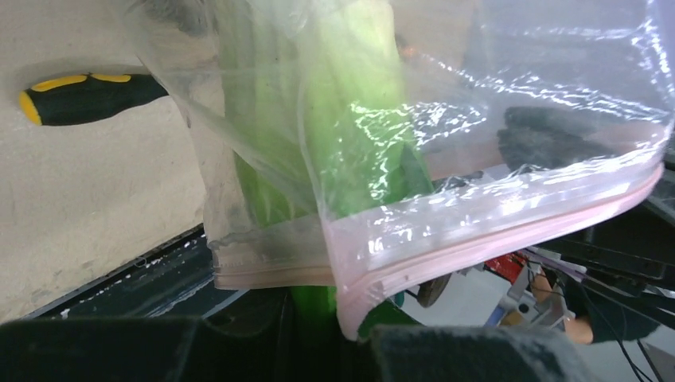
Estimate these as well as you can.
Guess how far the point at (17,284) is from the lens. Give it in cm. About 25.5 centimeters
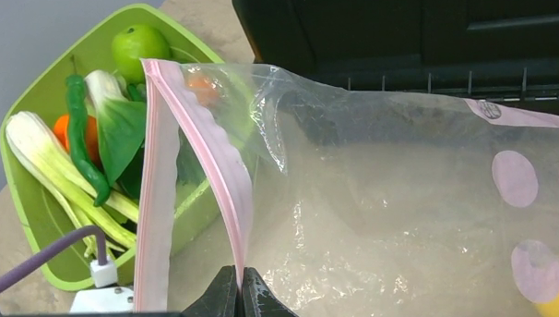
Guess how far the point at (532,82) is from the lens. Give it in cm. About 26.9 centimeters
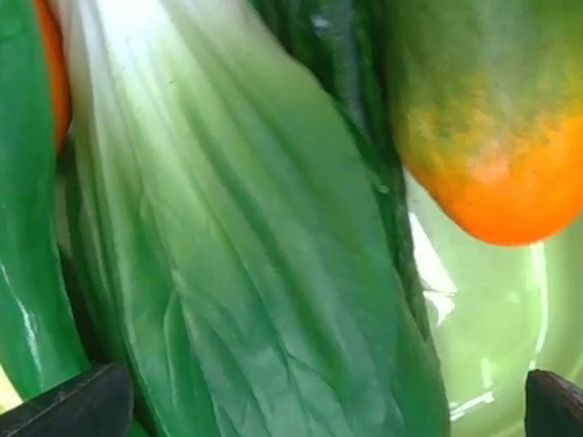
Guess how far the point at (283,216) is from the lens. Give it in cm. About 18.0 centimeters
